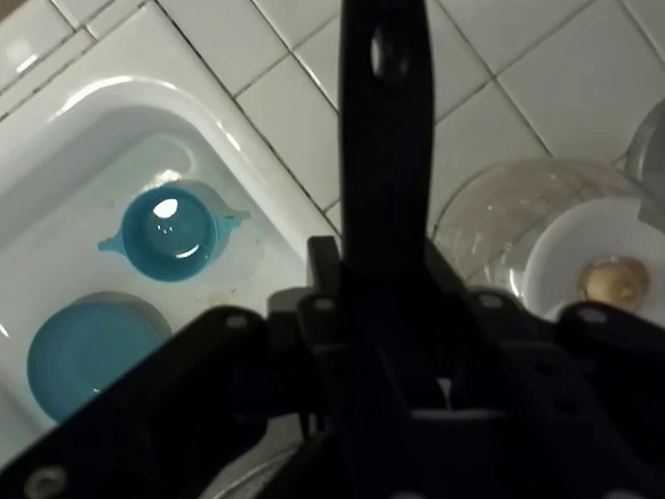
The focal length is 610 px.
Q1. Which half of the photo, right or left, would you crop off to get rid of the blue cup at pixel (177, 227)?
A) right
B) left
A1. B

Q2. If an object at the centre and the blue cup were listed from left to right, would the blue cup be listed before or after the centre object?
A) after
B) before
A2. B

